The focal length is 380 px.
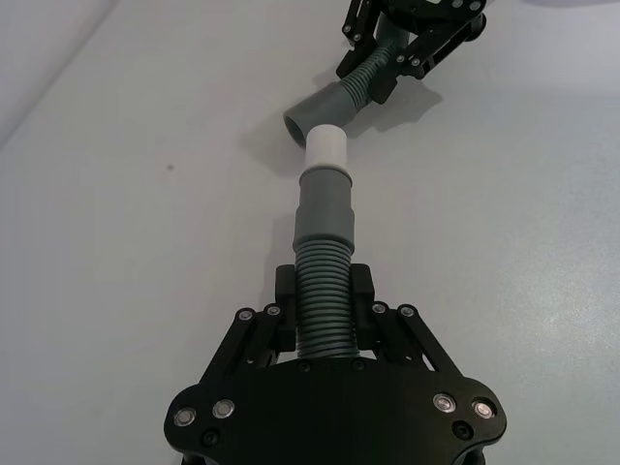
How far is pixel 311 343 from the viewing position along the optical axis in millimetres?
140

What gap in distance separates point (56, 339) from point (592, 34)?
0.435 meters

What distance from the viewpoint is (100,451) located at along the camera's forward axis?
0.134m

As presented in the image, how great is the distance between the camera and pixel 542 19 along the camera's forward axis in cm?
33.0

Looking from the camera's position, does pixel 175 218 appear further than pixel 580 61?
No

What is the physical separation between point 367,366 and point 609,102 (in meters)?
0.295

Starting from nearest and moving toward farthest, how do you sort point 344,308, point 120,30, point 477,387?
point 477,387, point 344,308, point 120,30

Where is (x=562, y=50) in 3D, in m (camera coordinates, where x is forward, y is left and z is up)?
(0.307, -0.206, 0.149)

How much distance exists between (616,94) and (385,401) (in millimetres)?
314

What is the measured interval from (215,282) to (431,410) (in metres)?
0.115

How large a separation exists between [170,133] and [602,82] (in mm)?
316

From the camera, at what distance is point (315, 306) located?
146mm

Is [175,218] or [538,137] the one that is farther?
[538,137]

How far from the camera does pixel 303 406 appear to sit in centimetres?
9.2

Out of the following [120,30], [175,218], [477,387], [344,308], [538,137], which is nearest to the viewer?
[477,387]

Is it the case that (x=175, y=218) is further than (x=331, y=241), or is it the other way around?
(x=175, y=218)

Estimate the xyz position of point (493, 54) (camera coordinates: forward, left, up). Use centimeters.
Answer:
(30.4, -14.8, 14.4)

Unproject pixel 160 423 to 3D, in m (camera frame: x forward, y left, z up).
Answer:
(0.141, 0.055, -0.071)

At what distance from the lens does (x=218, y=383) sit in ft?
0.327

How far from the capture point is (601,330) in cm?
17.1

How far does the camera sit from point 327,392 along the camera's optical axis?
0.095 metres

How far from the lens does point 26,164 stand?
21.8 cm

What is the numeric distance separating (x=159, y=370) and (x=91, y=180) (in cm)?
12.1
